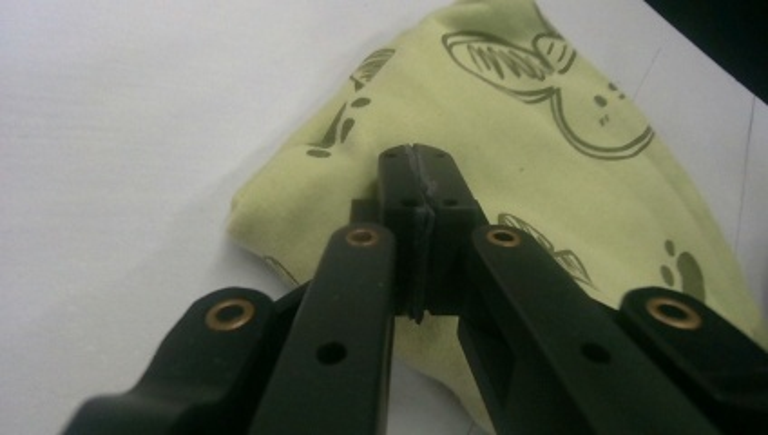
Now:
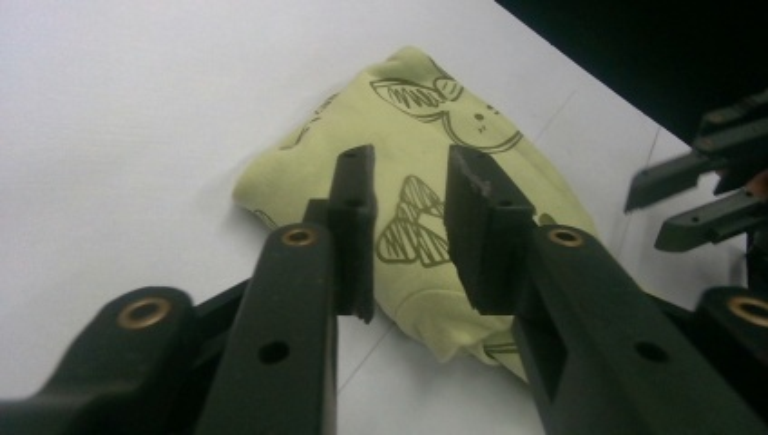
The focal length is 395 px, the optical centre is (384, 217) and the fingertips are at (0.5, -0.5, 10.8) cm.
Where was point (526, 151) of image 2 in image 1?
[658, 157]
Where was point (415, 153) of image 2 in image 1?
[511, 150]
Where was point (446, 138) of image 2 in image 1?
[554, 131]
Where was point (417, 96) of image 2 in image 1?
[513, 62]
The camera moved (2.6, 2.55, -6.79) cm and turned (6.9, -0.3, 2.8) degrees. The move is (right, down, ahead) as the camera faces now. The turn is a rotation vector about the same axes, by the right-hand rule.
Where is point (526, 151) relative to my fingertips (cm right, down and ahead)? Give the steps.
In image 1: (658, 157)
Lens distortion: small
Corrected for the turn = (658, 157) rotated by (-6.9, 0.3, -2.8) degrees = (655, 192)
Disparity in x = 655 - 526 = 129 px
Pixels from centre = 655 - 384 = 271 px
Depth = (focal length × move right - pixels from centre × move ahead) / disparity = (395 × 2.6 - 271 × (-6.79)) / 129 = (1027 - (-1840.09)) / 129 = 2867.09 / 129 = 22.2 cm
Right of the camera = (x - centre x) × depth / focal length = (526 - 384) × 22.2 / 395 = 8.0 cm
Down from the camera = (y - centre y) × depth / focal length = (151 - 217) × 22.2 / 395 = -3.7 cm
Offset = (right, down, depth) - fingertips = (8.0, -3.7, 22.2) - (0.5, -0.5, 10.8) = (7.5, -3.2, 11.4) cm
Between the fingers? no
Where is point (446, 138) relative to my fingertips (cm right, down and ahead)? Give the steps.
In image 1: (554, 131)
Lens distortion: small
Corrected for the turn = (554, 131) rotated by (-6.9, 0.3, -2.8) degrees = (550, 172)
Disparity in x = 550 - 446 = 104 px
Pixels from centre = 550 - 384 = 166 px
Depth = (focal length × move right - pixels from centre × move ahead) / disparity = (395 × 2.6 - 166 × (-6.79)) / 104 = (1027 - (-1127.14)) / 104 = 2154.14 / 104 = 20.7 cm
Right of the camera = (x - centre x) × depth / focal length = (446 - 384) × 20.7 / 395 = 3.2 cm
Down from the camera = (y - centre y) × depth / focal length = (138 - 217) × 20.7 / 395 = -4.1 cm
Offset = (right, down, depth) - fingertips = (3.2, -4.1, 20.7) - (0.5, -0.5, 10.8) = (2.7, -3.6, 9.9) cm
Between the fingers? no
